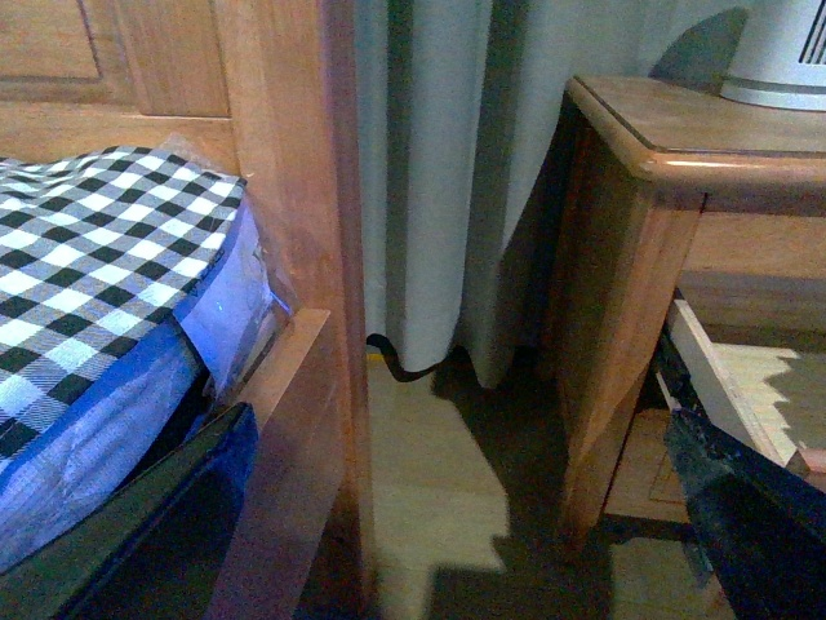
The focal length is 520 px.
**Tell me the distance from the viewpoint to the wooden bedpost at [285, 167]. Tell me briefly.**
Around 29 cm.

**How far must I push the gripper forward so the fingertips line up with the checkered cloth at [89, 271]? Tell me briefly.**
Around 11 cm forward.

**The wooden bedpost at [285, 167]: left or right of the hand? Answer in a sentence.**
I'm going with left.

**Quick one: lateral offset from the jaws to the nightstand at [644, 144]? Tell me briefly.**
Should be 16 cm right.

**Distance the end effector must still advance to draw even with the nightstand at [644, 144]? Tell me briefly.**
About 30 cm.

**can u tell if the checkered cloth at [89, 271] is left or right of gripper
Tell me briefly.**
Easy: left.

